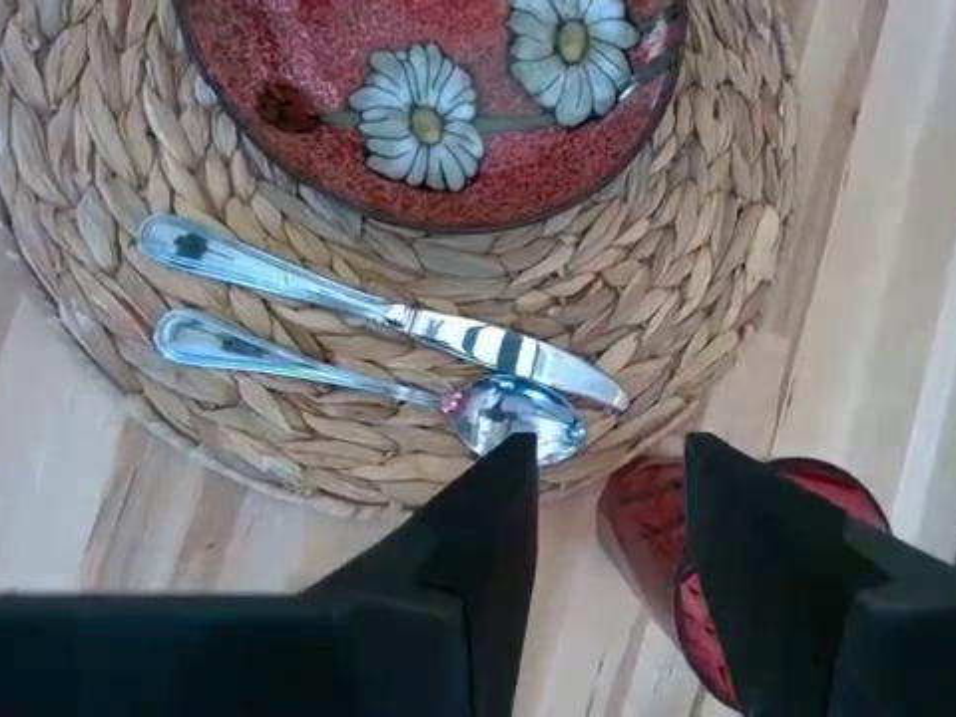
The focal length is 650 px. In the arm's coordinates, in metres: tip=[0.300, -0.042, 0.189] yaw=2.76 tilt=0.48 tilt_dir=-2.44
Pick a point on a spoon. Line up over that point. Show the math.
Spoon: at (504, 407)
Spot straight below the gripper: (486, 426)
Gap right in the picture ≈ 0.008 m
Gap up in the picture ≈ 0.007 m
Picture right, in the arm's axes = (cos(yaw), sin(yaw)) = (cos(2.76), sin(2.76)) = (-0.928, 0.372)
Picture up, in the arm's axes = (-sin(yaw), cos(yaw)) = (-0.372, -0.928)
Move = gap right * picture right + gap up * picture up = 0.008 * (-0.928, 0.372) + 0.007 * (-0.372, -0.928) = (-0.010, -0.004) m
Goal = tip + move = (0.300, -0.042) + (-0.010, -0.004) = (0.290, -0.046) m
Length of the move = sqrt((-0.010)^2 + (-0.004)^2) = 0.011 m
Already lined up (within 0.02 m)? 0.011 < 0.02, so yes
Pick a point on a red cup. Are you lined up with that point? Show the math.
Red cup: at (642, 498)
Spot straight below the gripper: (486, 426)
Gap right in the picture ≈ 0.064 m
Gap up in the picture ≈ -0.030 m
Picture right, in the arm's axes = (cos(yaw), sin(yaw)) = (cos(2.76), sin(2.76)) = (-0.928, 0.372)
Picture up, in the arm's axes = (-sin(yaw), cos(yaw)) = (-0.372, -0.928)
Move = gap right * picture right + gap up * picture up = 0.064 * (-0.928, 0.372) + (-0.030) * (-0.372, -0.928) = (-0.048, 0.052) m
Goal = tip + move = (0.300, -0.042) + (-0.048, 0.052) = (0.252, 0.010) m
Length of the move = sqrt((-0.048)^2 + 0.052^2) = 0.071 m
Lined up (within 0.02 m)? 0.071 >= 0.02, so no
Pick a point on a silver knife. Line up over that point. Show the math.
Silver knife: at (186, 245)
Spot straight below the gripper: (486, 426)
Gap right in the picture ≈ -0.121 m
Gap up in the picture ≈ 0.073 m
Picture right, in the arm's axes = (cos(yaw), sin(yaw)) = (cos(2.76), sin(2.76)) = (-0.928, 0.372)
Picture up, in the arm's axes = (-sin(yaw), cos(yaw)) = (-0.372, -0.928)
Move = gap right * picture right + gap up * picture up = -0.121 * (-0.928, 0.372) + 0.073 * (-0.372, -0.928) = (0.085, -0.113) m
Goal = tip + move = (0.300, -0.042) + (0.085, -0.113) = (0.385, -0.155) m
Length of the move = sqrt(0.085^2 + (-0.113)^2) = 0.141 m
Already lined up (within 0.02 m)? 0.141 >= 0.02, so no
